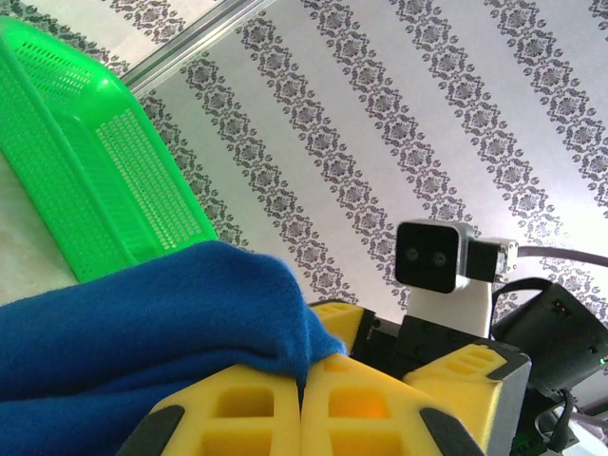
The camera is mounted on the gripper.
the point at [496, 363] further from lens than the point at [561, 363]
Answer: no
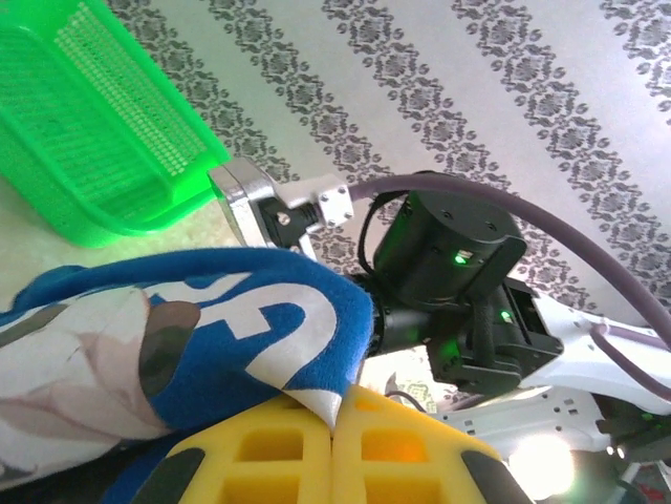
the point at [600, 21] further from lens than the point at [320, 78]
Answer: no
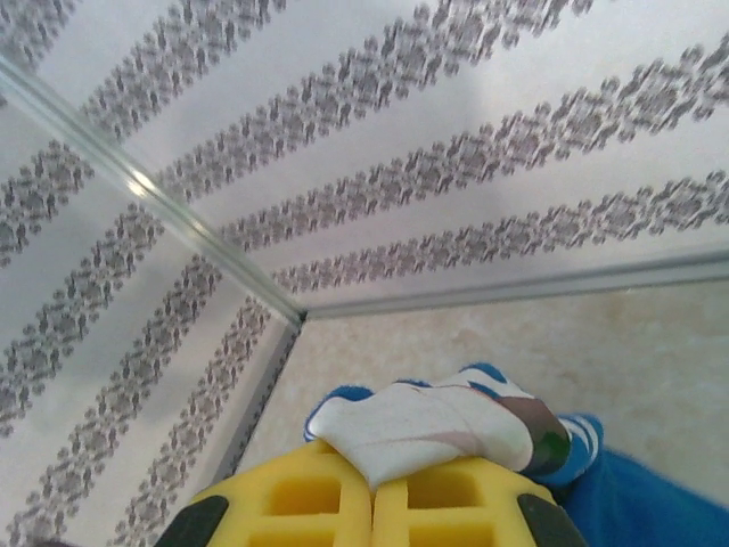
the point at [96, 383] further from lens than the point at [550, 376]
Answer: yes
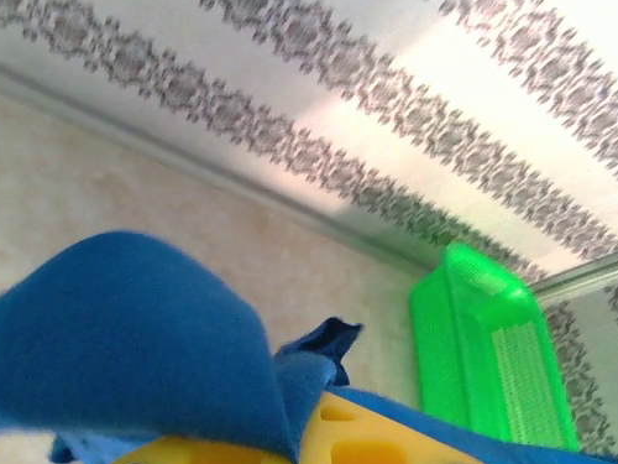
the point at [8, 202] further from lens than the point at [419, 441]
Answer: yes
